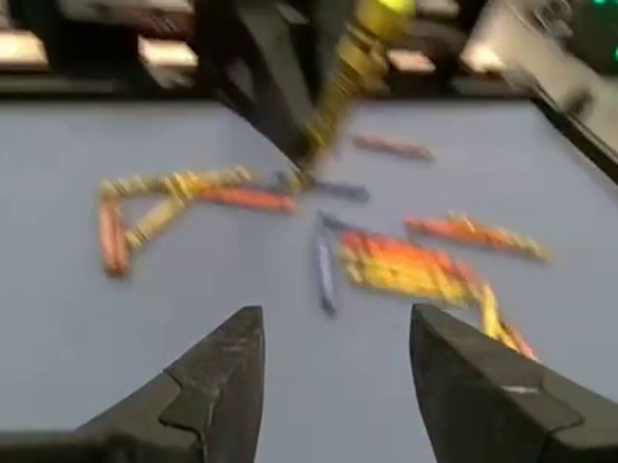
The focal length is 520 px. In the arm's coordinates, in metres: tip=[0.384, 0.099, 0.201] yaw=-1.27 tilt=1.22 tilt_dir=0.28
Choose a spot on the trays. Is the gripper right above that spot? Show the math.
Trays: pixel (418, 261)
Where the gripper would land: below the image
Offset right in the image ≈ 0.112 m
Offset up in the image ≈ 0.246 m
Image right, in the arm's axes = (cos(yaw), sin(yaw)) = (cos(-1.27), sin(-1.27)) = (0.296, -0.955)
Image up, in the arm's axes = (-sin(yaw), cos(yaw)) = (0.955, 0.296)
Move = offset right × image right + offset up × image up = 0.112 × (0.296, -0.955) + 0.246 × (0.955, 0.296) = (0.268, -0.034) m
Target = tip + move = (0.384, 0.099) + (0.268, -0.034) = (0.652, 0.065) m
Length of the move = √(0.268² + (-0.034)²) = 0.270 m
Lined up (within 0.02 m)? 0.270 ≥ 0.02, so no
